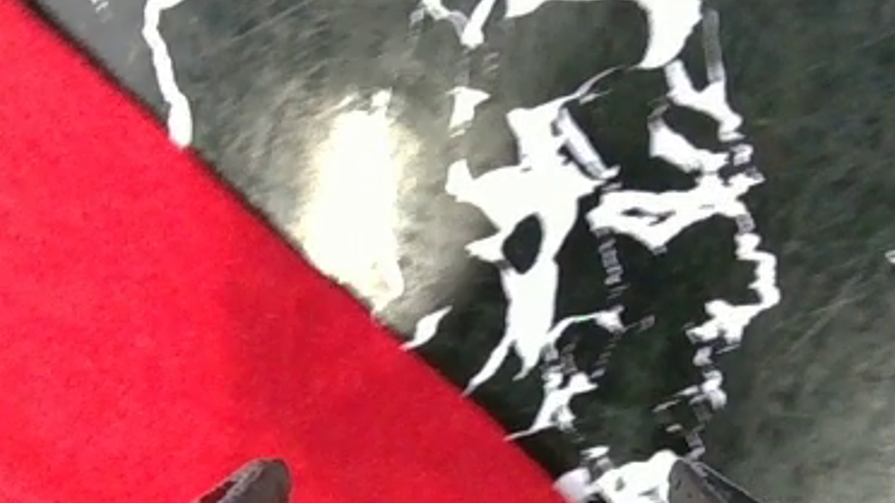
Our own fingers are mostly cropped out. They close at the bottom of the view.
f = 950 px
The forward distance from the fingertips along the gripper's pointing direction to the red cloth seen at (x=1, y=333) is 3 centimetres.
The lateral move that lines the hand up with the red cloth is 8 centimetres to the left.
